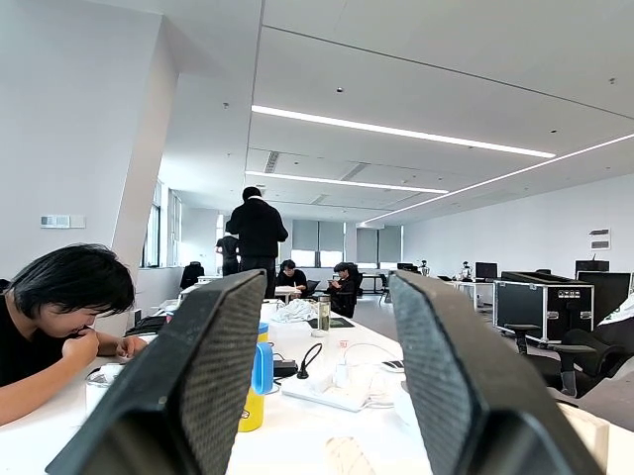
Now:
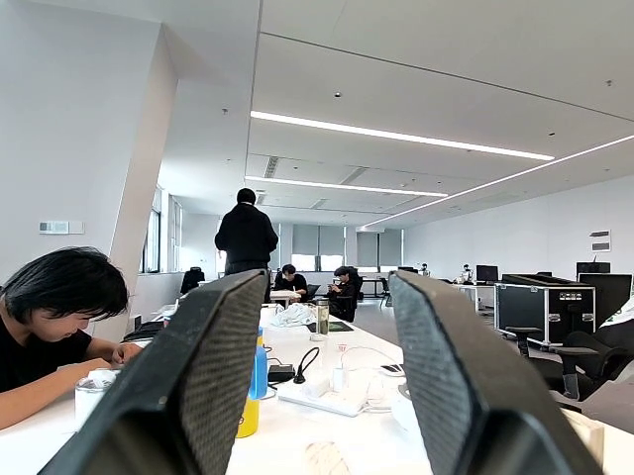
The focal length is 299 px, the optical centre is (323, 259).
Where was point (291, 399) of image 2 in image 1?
[295, 394]
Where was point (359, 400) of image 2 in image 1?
[361, 395]
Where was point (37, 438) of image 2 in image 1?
[44, 432]
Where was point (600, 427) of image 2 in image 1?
[605, 423]
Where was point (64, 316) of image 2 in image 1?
[72, 311]
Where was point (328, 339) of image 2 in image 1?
[329, 335]
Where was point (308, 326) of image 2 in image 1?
[309, 321]
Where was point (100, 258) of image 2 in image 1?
[109, 256]
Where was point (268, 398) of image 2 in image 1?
[273, 393]
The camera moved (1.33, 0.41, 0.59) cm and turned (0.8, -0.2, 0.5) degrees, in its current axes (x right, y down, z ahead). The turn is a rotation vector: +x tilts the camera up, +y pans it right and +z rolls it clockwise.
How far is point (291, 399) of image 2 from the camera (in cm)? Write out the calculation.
In image 1: (295, 394)
Lens distortion: small
Without the rotation = (295, 394) rotated by (-0.8, 0.2, -0.5) degrees = (297, 399)
Shift in x = 297 - 291 = 6 px, too small to triangulate
Depth by eye ~ 73.9 cm
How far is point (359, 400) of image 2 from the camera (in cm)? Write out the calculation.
In image 1: (361, 395)
Lens distortion: small
Without the rotation = (361, 395) rotated by (-0.8, 0.2, -0.5) degrees = (364, 400)
Shift in x = 364 - 359 = 5 px, too small to triangulate
Depth by eye ~ 70.8 cm
